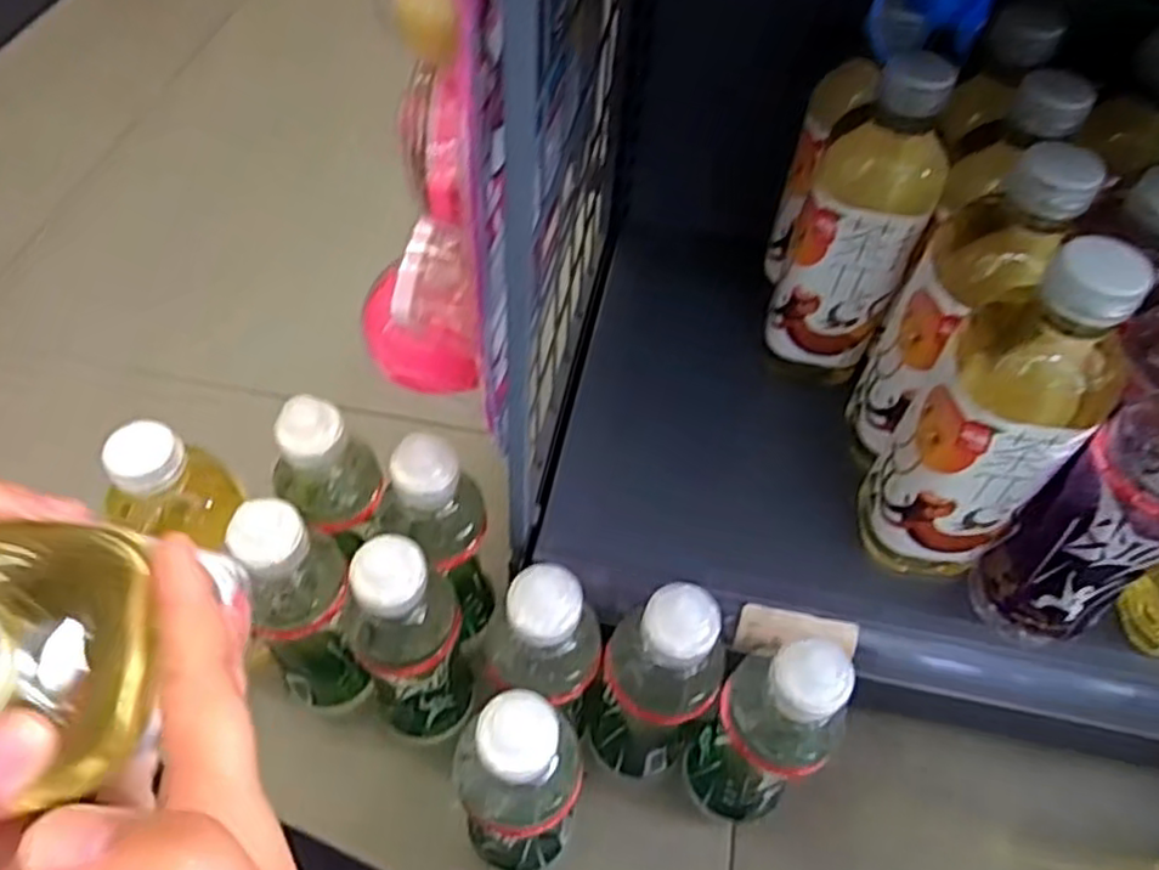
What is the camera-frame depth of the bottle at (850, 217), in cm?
54.3
